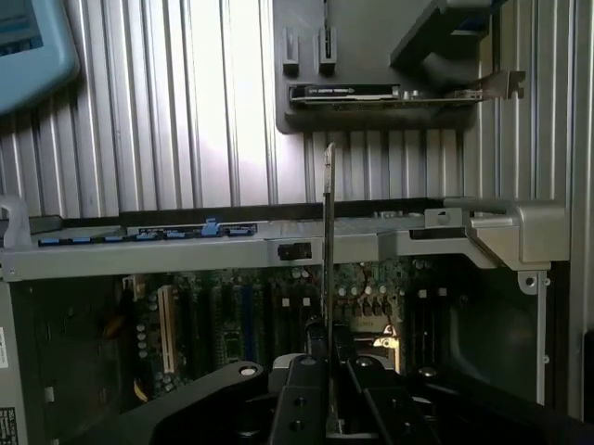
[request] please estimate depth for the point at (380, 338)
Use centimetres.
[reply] From the viewpoint of this photo, the point at (380, 338) is 38 centimetres away.
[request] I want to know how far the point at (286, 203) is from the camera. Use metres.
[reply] In camera coordinates, the point at (286, 203) has a depth of 0.38 metres.
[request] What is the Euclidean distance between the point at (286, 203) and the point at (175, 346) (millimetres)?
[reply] The segment joining the point at (286, 203) and the point at (175, 346) has a length of 185 millimetres.
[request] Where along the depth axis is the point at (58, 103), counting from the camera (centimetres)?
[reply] The point at (58, 103) has a depth from the camera of 37 centimetres.
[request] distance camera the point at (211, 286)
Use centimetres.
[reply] The camera is separated from the point at (211, 286) by 37 centimetres.
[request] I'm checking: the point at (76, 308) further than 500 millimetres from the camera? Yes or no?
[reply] no
